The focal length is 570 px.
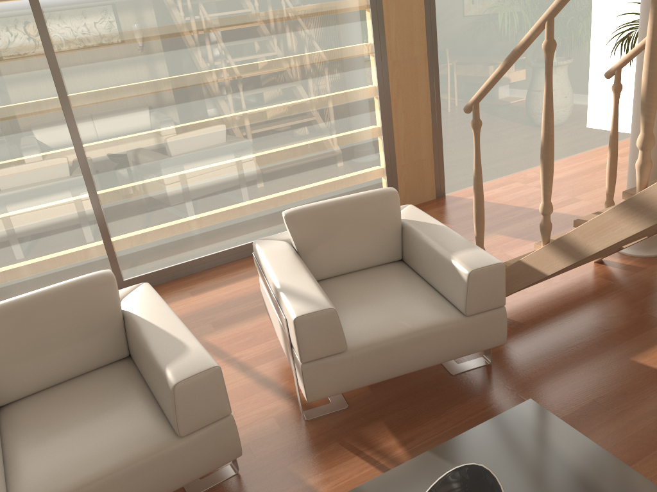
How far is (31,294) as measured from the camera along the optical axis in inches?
85.2

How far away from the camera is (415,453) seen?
85.1 inches

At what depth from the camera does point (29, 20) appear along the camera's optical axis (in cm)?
315

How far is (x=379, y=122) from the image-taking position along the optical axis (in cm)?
432

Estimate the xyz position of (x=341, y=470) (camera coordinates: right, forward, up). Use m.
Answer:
(0.05, 2.13, -0.84)

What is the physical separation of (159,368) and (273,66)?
2521 mm

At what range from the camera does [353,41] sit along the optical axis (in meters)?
4.03

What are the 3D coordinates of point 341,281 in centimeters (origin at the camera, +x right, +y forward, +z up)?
(6, 269, -17)

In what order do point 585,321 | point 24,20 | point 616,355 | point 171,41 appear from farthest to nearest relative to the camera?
point 171,41, point 24,20, point 585,321, point 616,355

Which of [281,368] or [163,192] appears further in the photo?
[163,192]

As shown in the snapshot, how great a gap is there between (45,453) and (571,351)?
7.16 feet

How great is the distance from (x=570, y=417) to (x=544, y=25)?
4.92 ft

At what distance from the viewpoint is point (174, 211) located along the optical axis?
3.81 metres

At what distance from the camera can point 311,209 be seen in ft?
8.83

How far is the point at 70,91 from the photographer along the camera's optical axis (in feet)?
10.9

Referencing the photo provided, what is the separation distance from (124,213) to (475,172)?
2.24 metres

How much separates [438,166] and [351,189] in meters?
0.83

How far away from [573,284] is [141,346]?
91.5 inches

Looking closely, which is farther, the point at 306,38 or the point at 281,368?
the point at 306,38

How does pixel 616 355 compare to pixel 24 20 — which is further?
pixel 24 20

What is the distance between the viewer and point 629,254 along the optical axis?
3.40 meters

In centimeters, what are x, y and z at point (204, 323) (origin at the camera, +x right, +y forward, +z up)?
(-72, 332, -45)

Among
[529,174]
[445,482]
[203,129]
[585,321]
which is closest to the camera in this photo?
[445,482]
